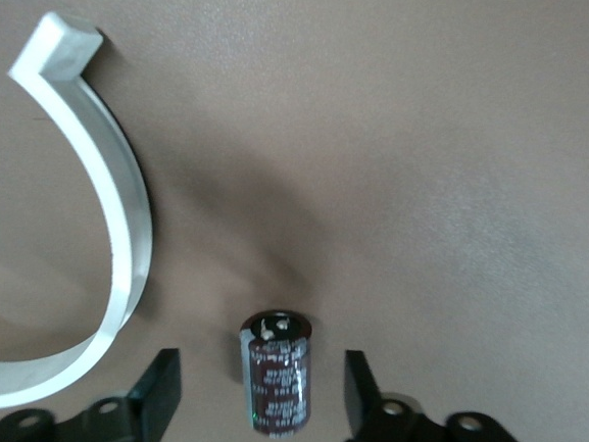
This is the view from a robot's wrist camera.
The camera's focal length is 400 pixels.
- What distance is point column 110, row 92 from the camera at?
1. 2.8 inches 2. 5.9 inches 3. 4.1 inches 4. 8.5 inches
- 2.
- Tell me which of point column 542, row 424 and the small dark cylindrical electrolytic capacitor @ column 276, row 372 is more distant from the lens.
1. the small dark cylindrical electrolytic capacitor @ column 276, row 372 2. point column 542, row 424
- 2.
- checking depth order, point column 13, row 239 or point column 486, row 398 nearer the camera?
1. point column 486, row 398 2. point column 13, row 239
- 2.
